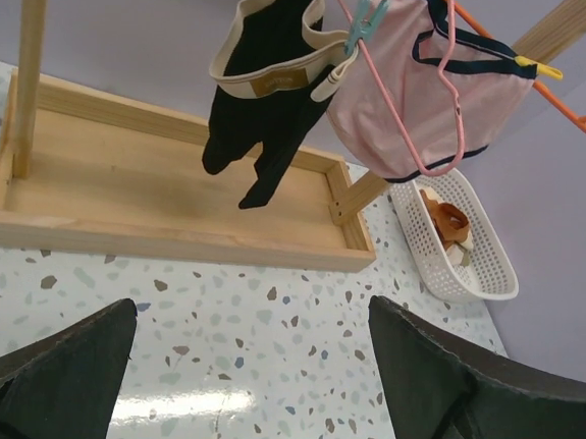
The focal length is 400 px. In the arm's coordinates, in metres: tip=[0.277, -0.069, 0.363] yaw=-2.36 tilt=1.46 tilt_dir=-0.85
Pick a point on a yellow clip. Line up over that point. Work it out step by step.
Yellow clip: pixel (547, 70)
Going straight down, the gripper lands at: (92, 431)
Error right in the image: about 0.309 m
Error up in the image: about 0.312 m
Image right, in the arm's axes = (cos(yaw), sin(yaw)) = (cos(-2.36), sin(-2.36)) = (-0.710, -0.704)
Image up, in the arm's axes = (-sin(yaw), cos(yaw)) = (0.704, -0.710)
Move = error right * image right + error up * image up = 0.309 * (-0.710, -0.704) + 0.312 * (0.704, -0.710) = (0.000, -0.439) m
Target = tip + move = (0.277, -0.069) + (0.000, -0.439) = (0.277, -0.508) m
Distance to move = sqrt(0.000^2 + (-0.439)^2) = 0.439 m
Lined up before moving (within 0.02 m)? 0.439 >= 0.02, so no
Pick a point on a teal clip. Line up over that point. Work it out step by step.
Teal clip: pixel (364, 26)
Going straight down, the gripper lands at: (92, 431)
Error right in the image: about 0.103 m
Error up in the image: about 0.292 m
Image right, in the arm's axes = (cos(yaw), sin(yaw)) = (cos(-2.36), sin(-2.36)) = (-0.710, -0.704)
Image up, in the arm's axes = (-sin(yaw), cos(yaw)) = (0.704, -0.710)
Move = error right * image right + error up * image up = 0.103 * (-0.710, -0.704) + 0.292 * (0.704, -0.710) = (0.132, -0.280) m
Target = tip + move = (0.277, -0.069) + (0.132, -0.280) = (0.409, -0.349) m
Distance to move = sqrt(0.132^2 + (-0.280)^2) = 0.310 m
Lined up before moving (within 0.02 m)? 0.310 >= 0.02, so no
